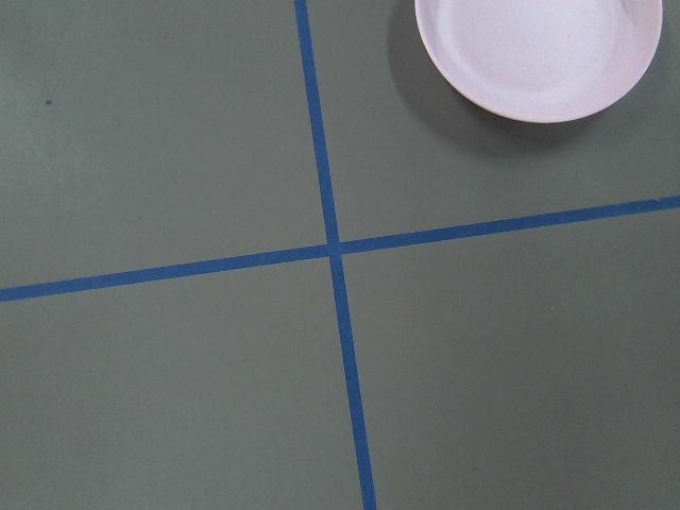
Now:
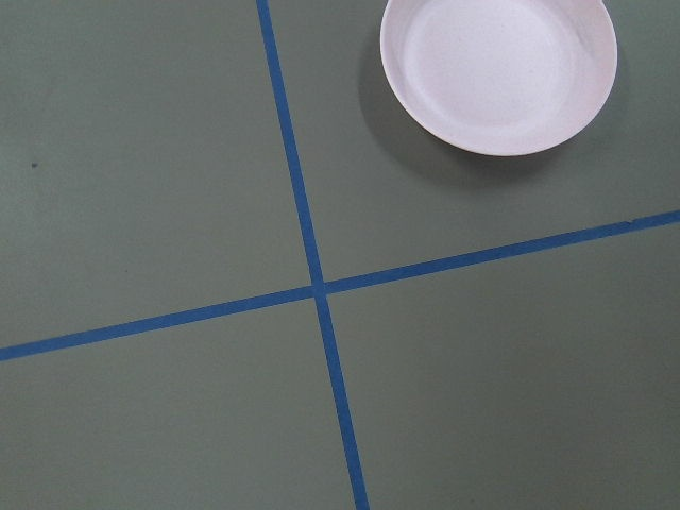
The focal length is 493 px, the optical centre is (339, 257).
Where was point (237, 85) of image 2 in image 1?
[261, 31]
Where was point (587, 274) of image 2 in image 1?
[609, 251]
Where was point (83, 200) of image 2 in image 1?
[97, 142]
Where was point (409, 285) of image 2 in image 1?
[426, 250]
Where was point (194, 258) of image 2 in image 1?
[209, 209]
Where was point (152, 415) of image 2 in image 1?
[159, 364]
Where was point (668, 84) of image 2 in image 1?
out of view
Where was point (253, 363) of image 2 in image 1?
[263, 319]
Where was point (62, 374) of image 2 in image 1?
[69, 317]
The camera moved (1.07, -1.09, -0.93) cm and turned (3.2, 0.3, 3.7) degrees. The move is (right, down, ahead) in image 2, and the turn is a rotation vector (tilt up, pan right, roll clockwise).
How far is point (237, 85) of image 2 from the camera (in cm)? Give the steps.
Same point in image 1: (261, 31)
Lens distortion: small
Corrected for the turn = (261, 31) rotated by (-3.2, -0.3, -3.7) degrees = (247, 69)
Parallax in y = 69 - 85 = -16 px
Pixels from centre = 69 - 257 = -188 px
Depth = (focal length * move down - pixels from centre * move ahead) / parallax = (493 * (-1.09) - (-188) * (-0.93)) / (-16) = (-537.37 - 174.84) / (-16) = -712.21 / (-16) = 44.5 cm
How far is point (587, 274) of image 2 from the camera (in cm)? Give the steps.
Same point in image 1: (609, 251)
Lens distortion: small
Corrected for the turn = (609, 251) rotated by (-3.2, -0.3, -3.7) degrees = (606, 261)
Parallax in x = 606 - 587 = 19 px
Pixels from centre = 606 - 339 = 267 px
Depth = (focal length * move right - pixels from centre * move ahead) / parallax = (493 * 1.07 - 267 * (-0.93)) / 19 = (527.51 - (-248.31)) / 19 = 775.82 / 19 = 40.8 cm
